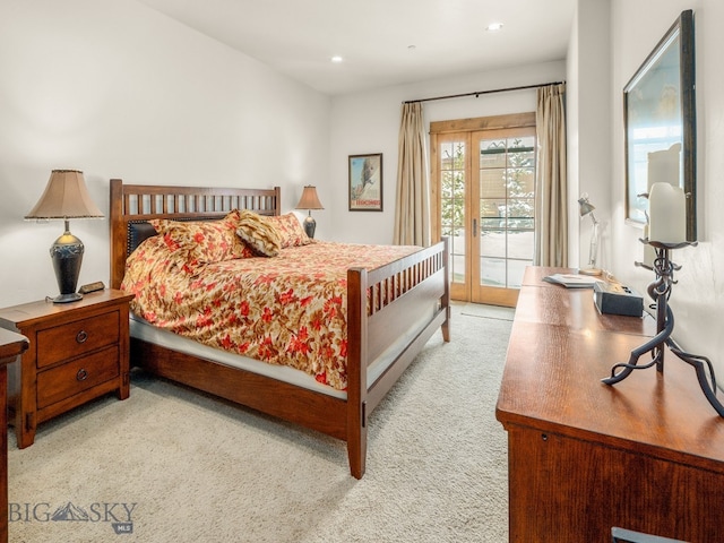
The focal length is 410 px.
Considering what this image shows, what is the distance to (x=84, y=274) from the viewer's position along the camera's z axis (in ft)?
9.32

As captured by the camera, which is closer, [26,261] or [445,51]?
[26,261]

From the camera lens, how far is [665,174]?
4.68 feet

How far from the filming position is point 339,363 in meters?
1.88

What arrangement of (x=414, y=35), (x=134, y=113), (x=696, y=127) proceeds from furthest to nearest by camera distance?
(x=414, y=35) → (x=134, y=113) → (x=696, y=127)

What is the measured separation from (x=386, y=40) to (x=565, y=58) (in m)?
1.98

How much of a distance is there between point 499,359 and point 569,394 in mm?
2436

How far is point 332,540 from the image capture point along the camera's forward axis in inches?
59.5

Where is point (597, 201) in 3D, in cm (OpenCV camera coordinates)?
(171, -50, 294)

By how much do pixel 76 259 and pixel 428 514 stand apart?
7.74 feet

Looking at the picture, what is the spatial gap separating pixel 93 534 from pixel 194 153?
9.61 feet

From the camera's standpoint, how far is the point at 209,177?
375 centimetres

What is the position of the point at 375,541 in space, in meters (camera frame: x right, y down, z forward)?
(0.05, 1.00, 1.50)

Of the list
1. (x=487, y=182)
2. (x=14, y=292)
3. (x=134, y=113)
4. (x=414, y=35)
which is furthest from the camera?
(x=487, y=182)

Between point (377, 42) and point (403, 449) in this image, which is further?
point (377, 42)

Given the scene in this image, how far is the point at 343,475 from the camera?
6.17ft

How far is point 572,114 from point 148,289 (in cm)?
366

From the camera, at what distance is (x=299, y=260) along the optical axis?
2.96m

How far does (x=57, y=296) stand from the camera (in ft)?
8.02

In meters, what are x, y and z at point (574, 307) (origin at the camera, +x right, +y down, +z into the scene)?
(0.93, 0.16, 1.77)

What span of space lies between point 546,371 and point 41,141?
3.11 metres

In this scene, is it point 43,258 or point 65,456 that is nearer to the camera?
point 65,456

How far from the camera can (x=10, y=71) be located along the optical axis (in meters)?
2.40
